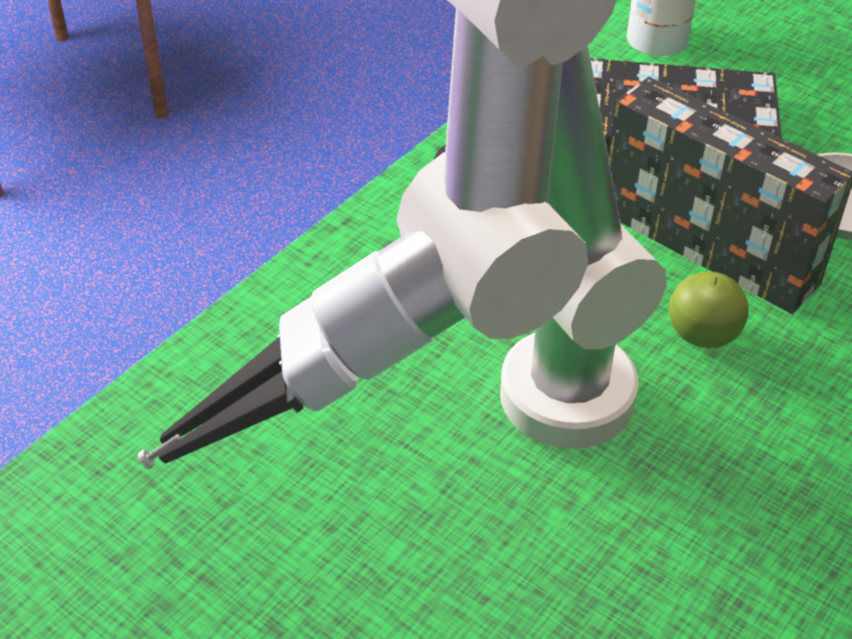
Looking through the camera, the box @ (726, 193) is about 1239 mm away.
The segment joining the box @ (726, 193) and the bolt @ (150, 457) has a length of 610 mm.
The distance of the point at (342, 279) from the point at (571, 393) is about 310 mm.
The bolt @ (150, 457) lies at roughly 954 mm from the camera.
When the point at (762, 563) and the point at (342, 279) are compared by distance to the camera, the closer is the point at (342, 279).
